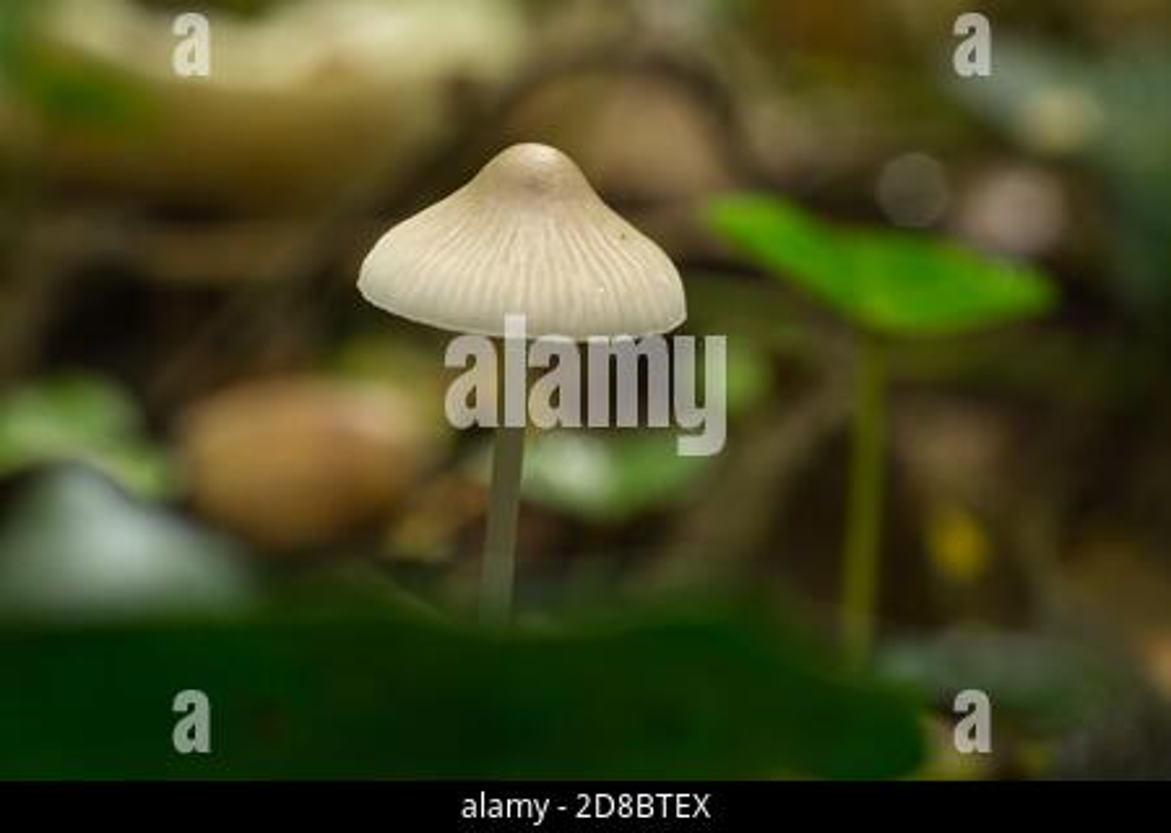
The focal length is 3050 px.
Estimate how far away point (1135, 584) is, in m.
0.380
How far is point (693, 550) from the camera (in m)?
0.354
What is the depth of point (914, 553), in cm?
32.9
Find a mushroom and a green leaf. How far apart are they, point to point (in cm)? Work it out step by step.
Mushroom: at (532, 279), depth ≈ 21.1 cm
Green leaf: at (880, 272), depth ≈ 28.5 cm
Difference across the image ≈ 3.2 cm
Depth difference = 28.5 - 21.1 = 7.4 cm
Straight-line distance = √(difference across the image² + depth difference²) = √(3.2² + 7.4²) = 8.1 cm
